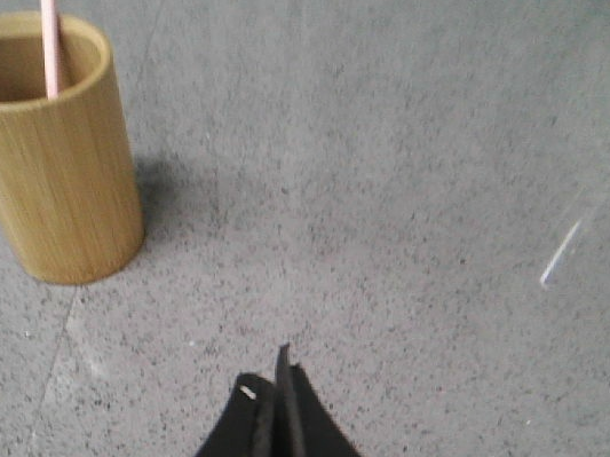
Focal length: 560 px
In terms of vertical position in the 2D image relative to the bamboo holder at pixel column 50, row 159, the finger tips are further down.
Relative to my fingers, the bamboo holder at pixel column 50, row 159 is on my left.
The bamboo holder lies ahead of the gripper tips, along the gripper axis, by 164 mm.
